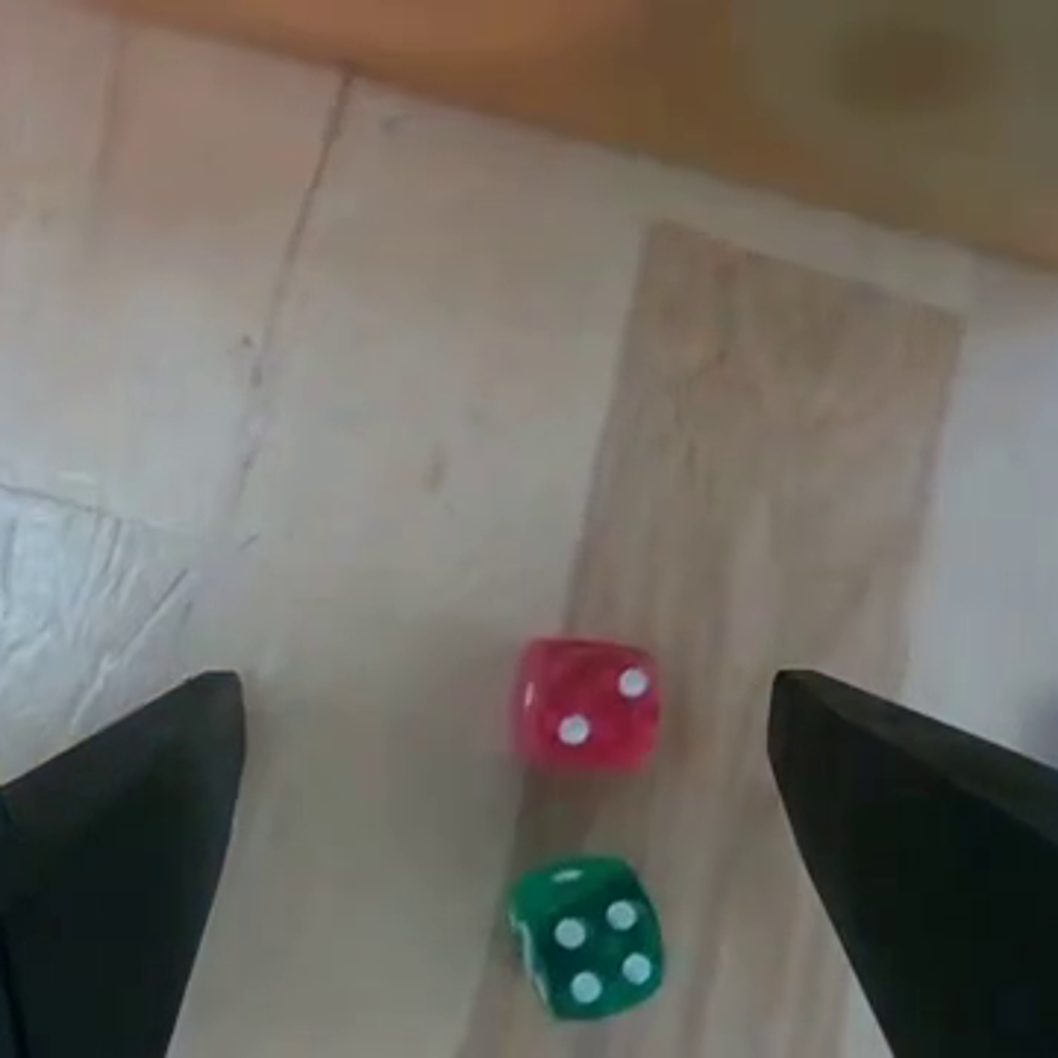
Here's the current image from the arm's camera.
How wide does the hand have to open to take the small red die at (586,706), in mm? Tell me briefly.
15 millimetres or so.

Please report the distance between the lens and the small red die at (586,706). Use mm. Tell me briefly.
Somewhere near 103 millimetres.

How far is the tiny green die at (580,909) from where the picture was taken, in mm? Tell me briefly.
102 millimetres or so.

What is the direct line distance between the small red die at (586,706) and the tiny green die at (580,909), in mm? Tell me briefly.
About 22 millimetres apart.

